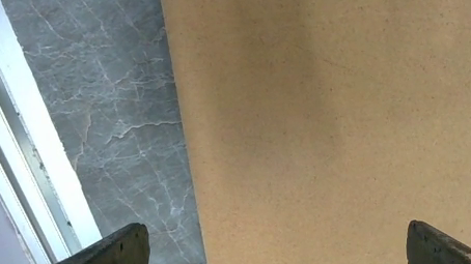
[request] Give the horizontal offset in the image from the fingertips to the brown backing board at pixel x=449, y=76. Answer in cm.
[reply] 6.8 cm to the right.
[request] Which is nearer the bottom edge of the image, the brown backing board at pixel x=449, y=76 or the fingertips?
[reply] The fingertips are nearer the bottom of the image than the brown backing board at pixel x=449, y=76.
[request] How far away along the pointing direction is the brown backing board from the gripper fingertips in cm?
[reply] 6.1 cm more.
